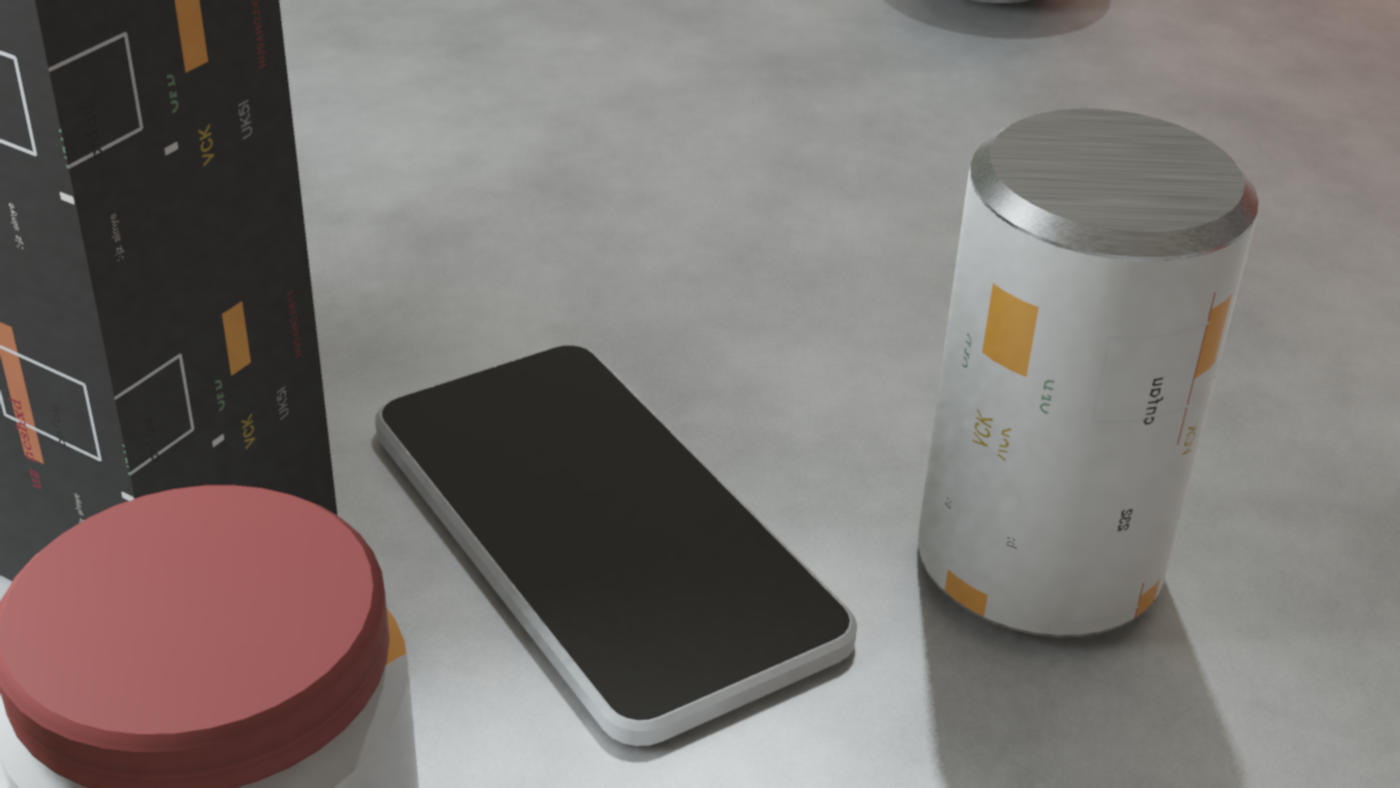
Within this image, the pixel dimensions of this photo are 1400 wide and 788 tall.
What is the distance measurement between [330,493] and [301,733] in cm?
18.8

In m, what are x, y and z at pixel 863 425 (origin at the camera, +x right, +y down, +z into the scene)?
(0.049, 0.009, 0.528)

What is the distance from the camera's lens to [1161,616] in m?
0.466

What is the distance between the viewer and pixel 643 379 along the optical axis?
1.781 feet

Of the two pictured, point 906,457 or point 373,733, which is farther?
point 906,457

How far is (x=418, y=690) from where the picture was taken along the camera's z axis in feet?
1.427

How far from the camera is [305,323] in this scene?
0.441 meters

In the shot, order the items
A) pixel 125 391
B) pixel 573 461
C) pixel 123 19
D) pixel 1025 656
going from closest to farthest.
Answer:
pixel 123 19 < pixel 125 391 < pixel 1025 656 < pixel 573 461

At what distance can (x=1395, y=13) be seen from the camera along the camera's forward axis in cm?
78.5

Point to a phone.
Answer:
[614,543]

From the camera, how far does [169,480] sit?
1.363 feet

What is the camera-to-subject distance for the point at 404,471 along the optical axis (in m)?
0.499

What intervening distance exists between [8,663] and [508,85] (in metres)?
0.440

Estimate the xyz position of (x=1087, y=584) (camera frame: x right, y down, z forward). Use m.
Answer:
(0.097, 0.047, 0.442)

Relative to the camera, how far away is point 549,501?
482 mm

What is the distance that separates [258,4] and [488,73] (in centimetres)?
32.2

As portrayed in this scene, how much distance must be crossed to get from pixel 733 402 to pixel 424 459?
0.319 ft

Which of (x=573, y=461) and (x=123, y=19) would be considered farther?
(x=573, y=461)
